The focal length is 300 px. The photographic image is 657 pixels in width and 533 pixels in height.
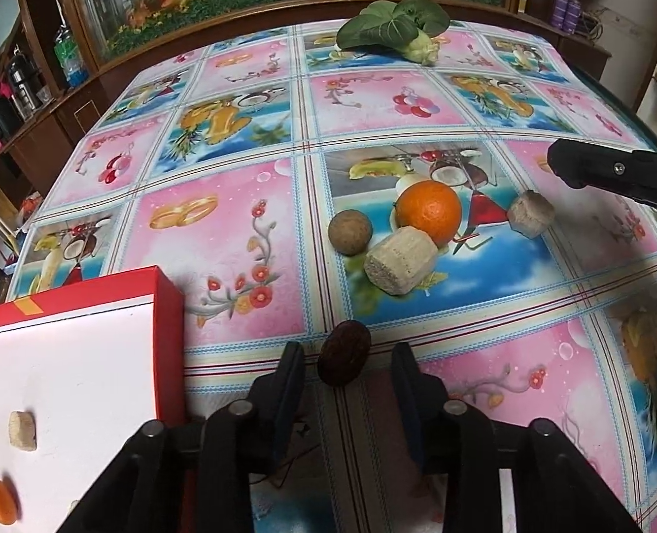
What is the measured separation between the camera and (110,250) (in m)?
0.179

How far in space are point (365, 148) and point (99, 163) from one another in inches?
10.94

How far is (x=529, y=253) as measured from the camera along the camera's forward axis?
14.6 centimetres

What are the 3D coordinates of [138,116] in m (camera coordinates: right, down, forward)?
(-0.240, -0.186, 0.291)

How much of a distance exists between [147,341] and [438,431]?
139 millimetres

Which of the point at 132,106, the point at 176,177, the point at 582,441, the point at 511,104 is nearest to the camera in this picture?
the point at 582,441

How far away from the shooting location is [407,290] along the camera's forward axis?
0.130 m

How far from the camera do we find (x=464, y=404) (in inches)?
2.96

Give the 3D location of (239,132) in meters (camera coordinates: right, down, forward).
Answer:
(-0.076, -0.114, 0.233)

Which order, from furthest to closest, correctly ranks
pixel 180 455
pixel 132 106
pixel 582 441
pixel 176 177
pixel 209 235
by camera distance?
pixel 132 106 → pixel 176 177 → pixel 209 235 → pixel 582 441 → pixel 180 455

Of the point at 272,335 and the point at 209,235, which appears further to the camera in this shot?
the point at 209,235

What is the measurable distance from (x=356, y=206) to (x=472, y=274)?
7.7 centimetres

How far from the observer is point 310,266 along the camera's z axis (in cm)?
15.5

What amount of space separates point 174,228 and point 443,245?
0.535 ft

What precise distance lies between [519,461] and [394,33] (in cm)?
39.3

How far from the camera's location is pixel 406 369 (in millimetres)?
96

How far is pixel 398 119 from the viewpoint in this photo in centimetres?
22.3

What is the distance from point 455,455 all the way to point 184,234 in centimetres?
18.3

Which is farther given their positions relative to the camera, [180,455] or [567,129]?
[567,129]

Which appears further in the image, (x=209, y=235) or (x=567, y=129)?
(x=567, y=129)

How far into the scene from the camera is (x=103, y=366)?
4.93 inches

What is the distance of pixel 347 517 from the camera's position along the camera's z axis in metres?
0.090

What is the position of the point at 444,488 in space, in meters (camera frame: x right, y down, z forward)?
(0.045, 0.090, 0.092)
